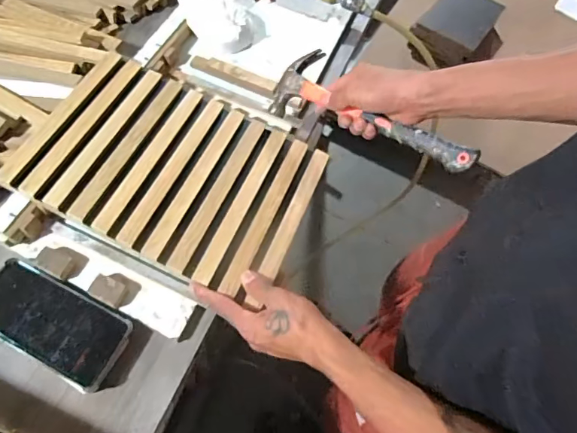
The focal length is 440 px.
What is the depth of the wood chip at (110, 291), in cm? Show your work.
Opposite edges: (93, 279), (127, 298)
Actual span ≈ 4.3 cm
Apparent span = √((127 - 93)² + (298 - 279)²) = 39 px
Depth = focal length × actual span / apparent span = 440 × 4.3 / 39 = 48.5 cm
